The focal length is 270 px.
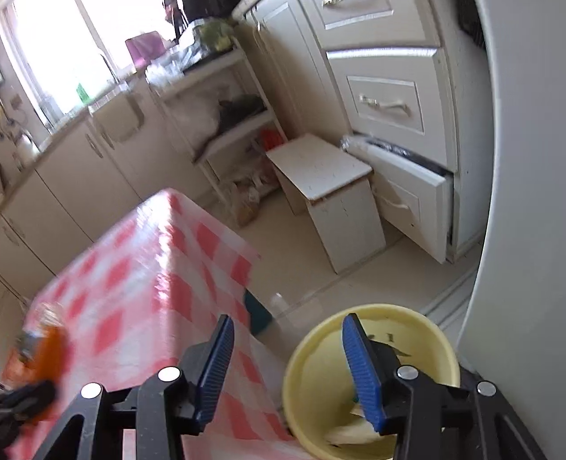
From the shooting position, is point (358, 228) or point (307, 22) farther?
point (358, 228)

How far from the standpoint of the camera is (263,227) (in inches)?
40.73

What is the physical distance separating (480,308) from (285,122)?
999 mm

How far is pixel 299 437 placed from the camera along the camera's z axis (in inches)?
9.65

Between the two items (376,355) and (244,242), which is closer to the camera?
(376,355)

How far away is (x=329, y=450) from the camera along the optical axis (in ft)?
0.787

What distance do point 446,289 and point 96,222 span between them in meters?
1.480

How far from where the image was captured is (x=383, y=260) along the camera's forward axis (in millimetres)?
713

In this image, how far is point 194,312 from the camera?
0.911ft

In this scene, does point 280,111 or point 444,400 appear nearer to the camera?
point 444,400

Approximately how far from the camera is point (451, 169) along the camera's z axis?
1.353 ft

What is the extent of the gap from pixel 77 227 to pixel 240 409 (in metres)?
1.354

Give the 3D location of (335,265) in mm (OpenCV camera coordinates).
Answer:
(143, 95, 729)

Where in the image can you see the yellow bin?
[378,455]

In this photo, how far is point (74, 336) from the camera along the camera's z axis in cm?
28.4

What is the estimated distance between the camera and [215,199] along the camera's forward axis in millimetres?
1316

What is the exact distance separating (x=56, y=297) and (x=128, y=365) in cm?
39.1

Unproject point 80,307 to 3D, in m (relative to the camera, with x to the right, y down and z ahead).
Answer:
(-0.325, 0.114, 0.335)
